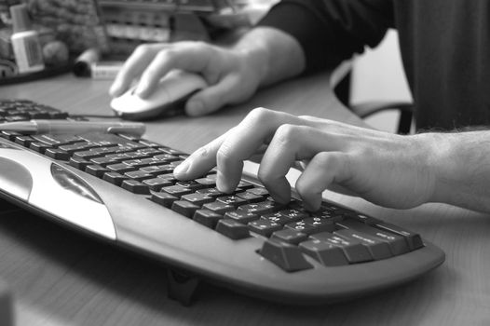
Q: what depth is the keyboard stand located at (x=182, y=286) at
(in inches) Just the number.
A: 23.1
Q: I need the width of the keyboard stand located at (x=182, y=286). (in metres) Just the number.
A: 0.024
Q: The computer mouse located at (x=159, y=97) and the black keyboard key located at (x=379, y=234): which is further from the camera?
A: computer mouse
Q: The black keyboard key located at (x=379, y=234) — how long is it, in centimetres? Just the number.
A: 4.6
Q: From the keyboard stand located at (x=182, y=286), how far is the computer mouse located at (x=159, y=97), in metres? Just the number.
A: 0.422
